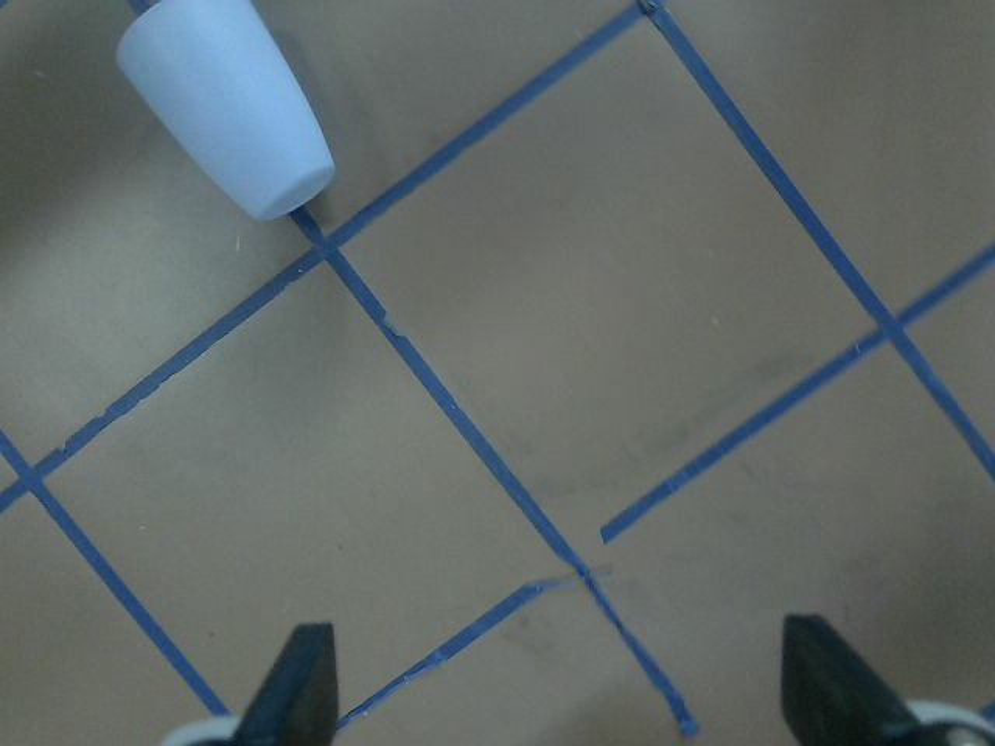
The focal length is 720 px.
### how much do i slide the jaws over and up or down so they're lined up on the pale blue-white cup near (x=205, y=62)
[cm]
16.1 to the left; 19.2 up

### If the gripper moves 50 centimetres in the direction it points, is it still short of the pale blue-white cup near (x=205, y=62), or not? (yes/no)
no

